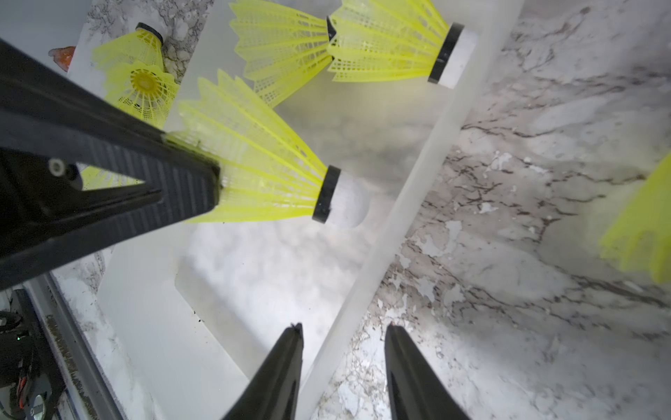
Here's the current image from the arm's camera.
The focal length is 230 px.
<question>Which is nearer the left edge of the frame, the pinched shuttlecock near (395,41) or the neon yellow shuttlecock near (283,42)?</question>
<answer>the neon yellow shuttlecock</answer>
<question>If I drag the neon yellow shuttlecock near (283,42) straight away from the pinched shuttlecock near (395,41), which way does it move in the image, left or right?</question>
<answer>left</answer>
